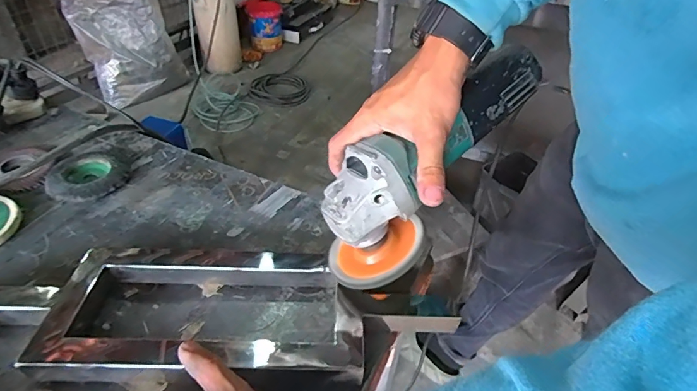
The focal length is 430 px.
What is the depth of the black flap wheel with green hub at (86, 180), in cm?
53.7
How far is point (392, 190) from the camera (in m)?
0.35
